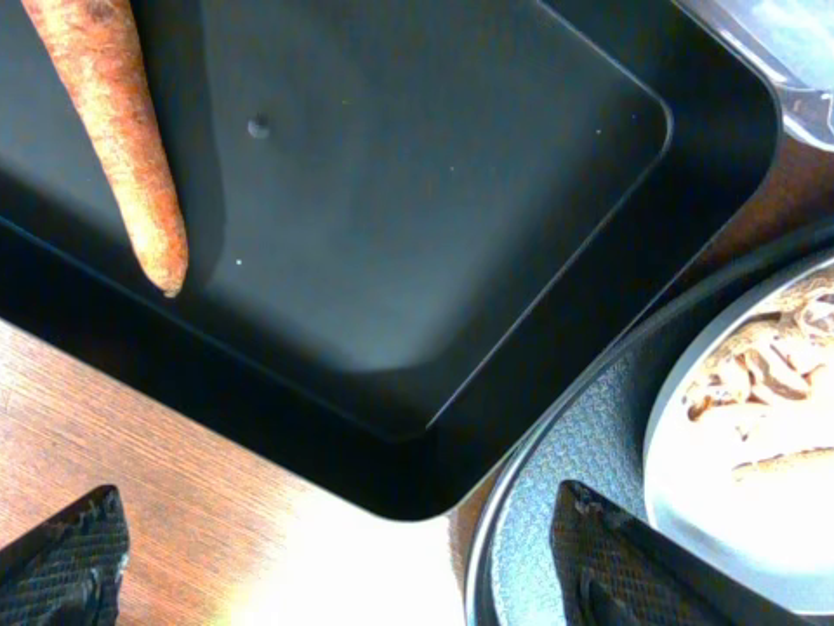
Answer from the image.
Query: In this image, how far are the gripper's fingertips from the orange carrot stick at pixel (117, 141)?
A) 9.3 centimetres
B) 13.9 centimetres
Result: B
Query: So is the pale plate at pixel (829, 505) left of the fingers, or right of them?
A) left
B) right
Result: B
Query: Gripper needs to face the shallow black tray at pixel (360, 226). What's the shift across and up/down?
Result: Right by 0.6 centimetres and up by 0.9 centimetres.
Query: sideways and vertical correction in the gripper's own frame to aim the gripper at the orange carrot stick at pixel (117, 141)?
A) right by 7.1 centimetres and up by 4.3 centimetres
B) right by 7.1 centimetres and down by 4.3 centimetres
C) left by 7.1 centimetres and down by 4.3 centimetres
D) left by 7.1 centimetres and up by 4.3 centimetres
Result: D
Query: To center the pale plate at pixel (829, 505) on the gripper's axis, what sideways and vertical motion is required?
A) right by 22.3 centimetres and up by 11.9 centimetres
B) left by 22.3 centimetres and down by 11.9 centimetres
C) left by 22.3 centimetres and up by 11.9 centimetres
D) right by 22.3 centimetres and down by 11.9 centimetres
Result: D
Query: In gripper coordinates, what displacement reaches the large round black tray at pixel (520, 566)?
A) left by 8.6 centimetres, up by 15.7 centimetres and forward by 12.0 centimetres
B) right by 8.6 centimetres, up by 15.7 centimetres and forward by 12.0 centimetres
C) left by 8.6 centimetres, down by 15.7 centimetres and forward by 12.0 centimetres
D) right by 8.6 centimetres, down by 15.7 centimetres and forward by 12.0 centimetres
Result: D
